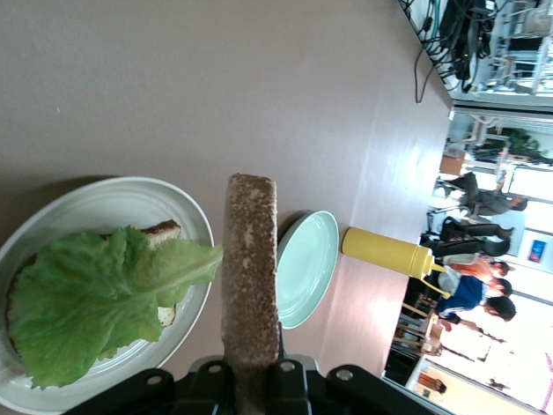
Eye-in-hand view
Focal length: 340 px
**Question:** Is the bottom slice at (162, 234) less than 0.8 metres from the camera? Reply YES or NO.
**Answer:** YES

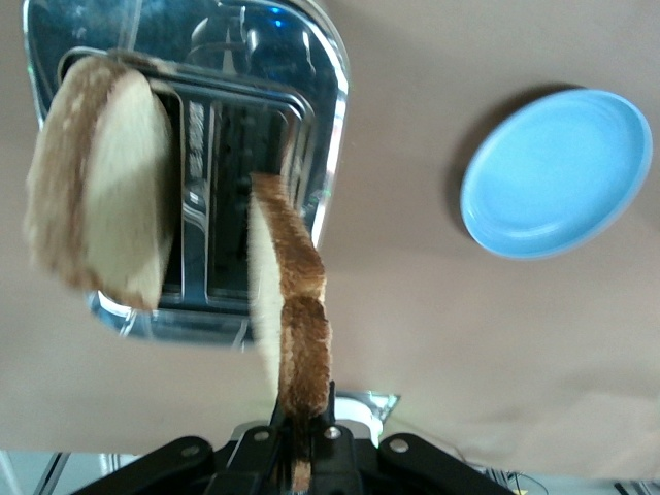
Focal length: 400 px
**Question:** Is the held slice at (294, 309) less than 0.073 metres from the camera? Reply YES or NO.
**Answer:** NO

